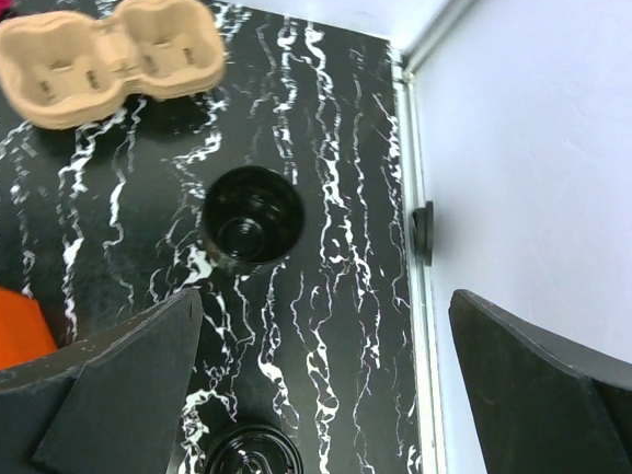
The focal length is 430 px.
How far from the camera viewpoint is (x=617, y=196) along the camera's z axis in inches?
13.86

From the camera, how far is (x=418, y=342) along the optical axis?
1.740 feet

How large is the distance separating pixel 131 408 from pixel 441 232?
20.66 inches

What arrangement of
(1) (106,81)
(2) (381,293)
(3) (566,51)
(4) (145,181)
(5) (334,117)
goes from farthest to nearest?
1. (5) (334,117)
2. (2) (381,293)
3. (4) (145,181)
4. (1) (106,81)
5. (3) (566,51)

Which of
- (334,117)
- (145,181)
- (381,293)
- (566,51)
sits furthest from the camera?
(334,117)

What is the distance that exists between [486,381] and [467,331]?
0.019 metres

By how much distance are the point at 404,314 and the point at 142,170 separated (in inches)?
13.92

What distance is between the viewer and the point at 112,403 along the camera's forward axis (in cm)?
8.9

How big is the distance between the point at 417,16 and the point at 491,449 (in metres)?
0.616

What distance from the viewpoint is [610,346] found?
13.74 inches

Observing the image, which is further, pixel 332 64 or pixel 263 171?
pixel 332 64

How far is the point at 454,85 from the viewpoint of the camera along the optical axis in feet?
1.866

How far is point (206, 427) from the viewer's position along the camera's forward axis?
0.438m

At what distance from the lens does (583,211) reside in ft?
1.249

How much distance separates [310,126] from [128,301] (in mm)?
305

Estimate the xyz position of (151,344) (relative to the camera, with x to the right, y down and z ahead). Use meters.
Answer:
(-0.041, 0.027, 0.109)

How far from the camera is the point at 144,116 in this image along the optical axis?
1.640ft

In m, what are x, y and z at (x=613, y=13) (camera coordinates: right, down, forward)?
(0.258, -0.193, 0.362)

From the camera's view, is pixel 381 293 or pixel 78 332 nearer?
pixel 78 332

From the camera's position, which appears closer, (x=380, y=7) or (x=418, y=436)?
(x=418, y=436)

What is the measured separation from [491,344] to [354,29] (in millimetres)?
609

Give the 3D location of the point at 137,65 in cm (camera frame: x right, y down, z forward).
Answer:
(-18.3, -17.6, 44.5)

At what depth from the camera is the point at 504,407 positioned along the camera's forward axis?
0.102 meters
